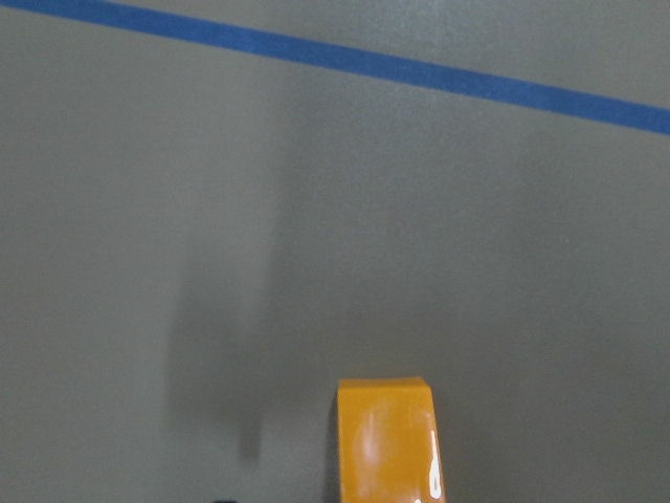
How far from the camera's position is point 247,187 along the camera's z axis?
189mm

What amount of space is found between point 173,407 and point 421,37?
0.567 feet

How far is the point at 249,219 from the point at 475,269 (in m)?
0.089

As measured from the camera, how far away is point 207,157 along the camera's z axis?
190mm

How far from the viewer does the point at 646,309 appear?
0.182 meters

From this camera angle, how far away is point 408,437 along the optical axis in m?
0.154

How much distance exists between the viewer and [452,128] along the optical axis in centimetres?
18.9

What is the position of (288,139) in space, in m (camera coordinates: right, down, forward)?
(-0.019, -0.043, 0.190)

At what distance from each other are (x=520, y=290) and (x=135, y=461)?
158 millimetres

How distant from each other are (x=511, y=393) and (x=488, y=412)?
0.011 meters

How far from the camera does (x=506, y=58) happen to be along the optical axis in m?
0.191

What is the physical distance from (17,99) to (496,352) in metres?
0.213

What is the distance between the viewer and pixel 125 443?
7.14 inches

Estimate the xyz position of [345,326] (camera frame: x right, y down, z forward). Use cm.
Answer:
(0.4, 2.9, 18.4)

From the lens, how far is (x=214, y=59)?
7.62 inches

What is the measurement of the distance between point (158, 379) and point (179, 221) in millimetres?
61

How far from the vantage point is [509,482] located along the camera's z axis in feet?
0.583

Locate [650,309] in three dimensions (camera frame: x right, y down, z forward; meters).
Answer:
(0.118, 0.023, 0.182)
